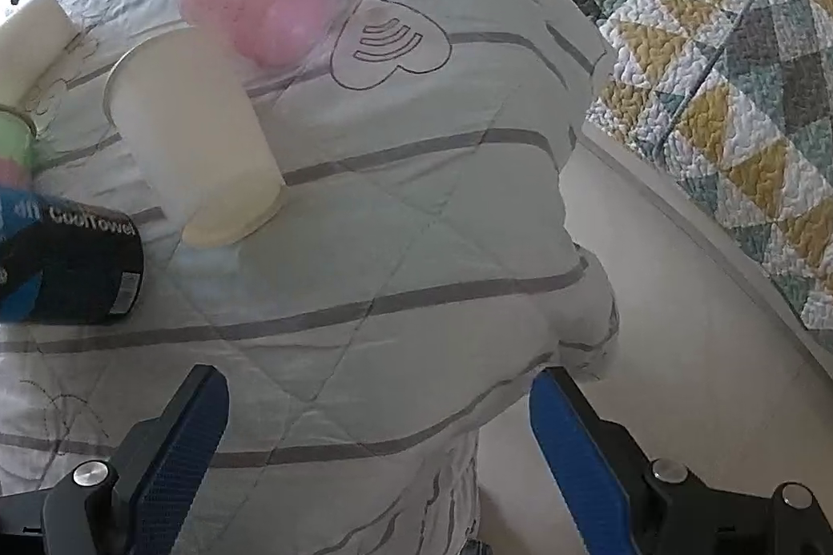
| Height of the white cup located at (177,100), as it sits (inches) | 2.6 |
